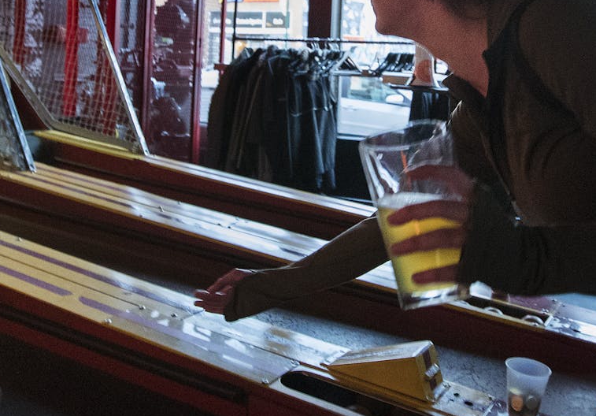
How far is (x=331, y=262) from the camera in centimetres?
156

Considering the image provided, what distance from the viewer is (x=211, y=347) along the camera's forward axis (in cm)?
227

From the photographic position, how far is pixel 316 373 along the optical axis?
85.2 inches

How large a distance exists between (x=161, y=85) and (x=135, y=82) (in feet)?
0.95

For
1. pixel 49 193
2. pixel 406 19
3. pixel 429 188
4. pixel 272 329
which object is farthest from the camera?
pixel 49 193

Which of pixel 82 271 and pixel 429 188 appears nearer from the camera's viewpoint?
pixel 429 188

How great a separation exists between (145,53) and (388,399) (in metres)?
5.18

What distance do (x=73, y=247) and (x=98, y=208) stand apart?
0.85 ft

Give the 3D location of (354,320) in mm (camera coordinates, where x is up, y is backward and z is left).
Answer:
(-396, -2930, -198)

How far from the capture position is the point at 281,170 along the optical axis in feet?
19.7

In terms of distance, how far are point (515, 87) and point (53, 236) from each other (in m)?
2.95

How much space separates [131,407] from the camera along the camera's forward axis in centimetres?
212

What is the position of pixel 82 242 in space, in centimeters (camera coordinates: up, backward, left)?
(-15, -362, 97)

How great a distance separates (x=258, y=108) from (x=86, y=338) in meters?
3.74

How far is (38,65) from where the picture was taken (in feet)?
21.4

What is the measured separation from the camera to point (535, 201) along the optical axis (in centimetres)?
114

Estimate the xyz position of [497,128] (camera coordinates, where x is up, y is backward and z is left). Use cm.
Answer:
(11, -118, -28)

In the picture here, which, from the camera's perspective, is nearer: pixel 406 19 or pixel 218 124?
pixel 406 19

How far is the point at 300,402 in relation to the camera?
6.56 feet

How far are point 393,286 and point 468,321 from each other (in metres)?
0.29

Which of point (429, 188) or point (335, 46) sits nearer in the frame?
point (429, 188)

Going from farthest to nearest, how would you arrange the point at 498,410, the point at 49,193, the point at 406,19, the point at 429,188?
the point at 49,193 > the point at 498,410 > the point at 406,19 > the point at 429,188

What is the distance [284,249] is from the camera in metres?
3.34
